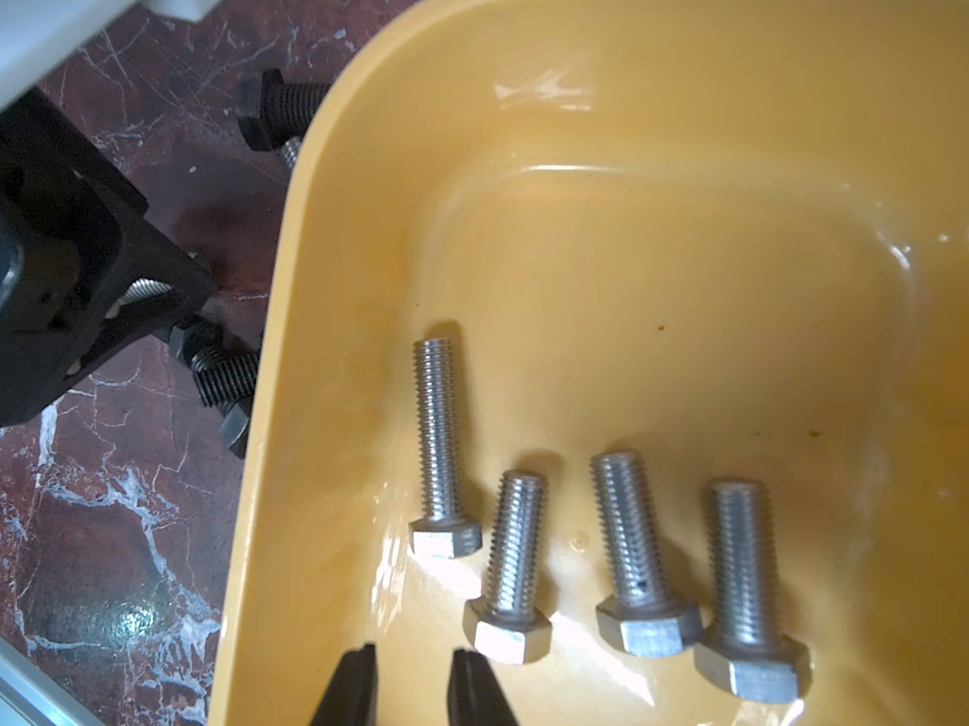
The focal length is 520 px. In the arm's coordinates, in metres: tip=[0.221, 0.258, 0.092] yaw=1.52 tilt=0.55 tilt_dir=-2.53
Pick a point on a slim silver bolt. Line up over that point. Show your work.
Slim silver bolt: pixel (444, 535)
Where the gripper would land: (491, 546)
Offset right in the image ~ -0.013 m
Offset up in the image ~ 0.003 m
Image right, in the arm's axes = (cos(yaw), sin(yaw)) = (cos(1.52), sin(1.52)) = (0.051, 0.999)
Image up, in the arm's axes = (-sin(yaw), cos(yaw)) = (-0.999, 0.051)
Move = offset right * image right + offset up * image up = -0.013 * (0.051, 0.999) + 0.003 * (-0.999, 0.051) = (-0.004, -0.013) m
Target = tip + move = (0.221, 0.258) + (-0.004, -0.013) = (0.217, 0.245) m
Distance to move = sqrt((-0.004)**2 + (-0.013)**2) = 0.014 m
Already lined up (within 0.02 m)? 0.014 < 0.02, so yes
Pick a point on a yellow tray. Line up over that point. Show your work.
Yellow tray: pixel (762, 208)
Where the gripper would land: (491, 546)
Offset right in the image ~ 0.071 m
Offset up in the image ~ 0.093 m
Image right, in the arm's axes = (cos(yaw), sin(yaw)) = (cos(1.52), sin(1.52)) = (0.051, 0.999)
Image up, in the arm's axes = (-sin(yaw), cos(yaw)) = (-0.999, 0.051)
Move = offset right * image right + offset up * image up = 0.071 * (0.051, 0.999) + 0.093 * (-0.999, 0.051) = (-0.089, 0.076) m
Target = tip + move = (0.221, 0.258) + (-0.089, 0.076) = (0.132, 0.334) m
Distance to move = sqrt((-0.089)**2 + 0.076**2) = 0.117 m
Already lined up (within 0.02 m)? 0.117 >= 0.02, so no
